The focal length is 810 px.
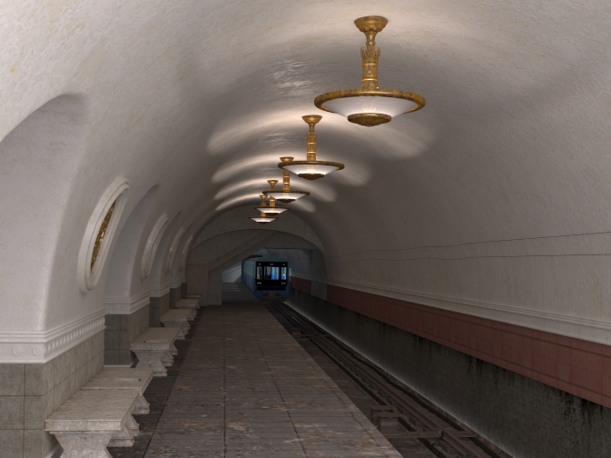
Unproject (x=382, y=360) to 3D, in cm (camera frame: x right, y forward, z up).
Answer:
(206, 2131, -350)

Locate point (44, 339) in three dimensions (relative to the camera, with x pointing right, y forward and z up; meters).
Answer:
(-2.09, 6.45, -0.88)

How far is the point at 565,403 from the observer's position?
992 cm

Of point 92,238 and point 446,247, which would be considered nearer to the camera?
point 92,238

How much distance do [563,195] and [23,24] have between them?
6.82 meters

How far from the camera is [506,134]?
9.23 m

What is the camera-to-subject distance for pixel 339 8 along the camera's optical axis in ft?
22.7

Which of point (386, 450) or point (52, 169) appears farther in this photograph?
point (386, 450)

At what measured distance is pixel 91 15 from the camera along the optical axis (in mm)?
4265

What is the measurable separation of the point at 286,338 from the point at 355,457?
1168 centimetres

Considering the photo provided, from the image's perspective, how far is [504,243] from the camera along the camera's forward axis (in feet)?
37.7

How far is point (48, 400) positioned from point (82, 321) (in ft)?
5.13

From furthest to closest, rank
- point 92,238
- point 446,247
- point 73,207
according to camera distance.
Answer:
1. point 446,247
2. point 92,238
3. point 73,207

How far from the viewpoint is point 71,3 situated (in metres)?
3.92

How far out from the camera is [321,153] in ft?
51.9

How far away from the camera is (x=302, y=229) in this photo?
31422 mm

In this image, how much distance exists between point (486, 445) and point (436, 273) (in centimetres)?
398

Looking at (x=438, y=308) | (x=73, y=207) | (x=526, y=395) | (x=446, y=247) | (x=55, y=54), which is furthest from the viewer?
(x=438, y=308)

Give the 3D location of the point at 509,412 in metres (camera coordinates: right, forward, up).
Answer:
(3.03, 11.83, -2.72)

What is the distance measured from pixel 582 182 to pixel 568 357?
2.39 m

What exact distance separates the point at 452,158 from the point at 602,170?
3636 millimetres

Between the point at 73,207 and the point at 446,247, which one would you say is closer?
the point at 73,207

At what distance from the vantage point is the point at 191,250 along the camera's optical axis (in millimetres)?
30946
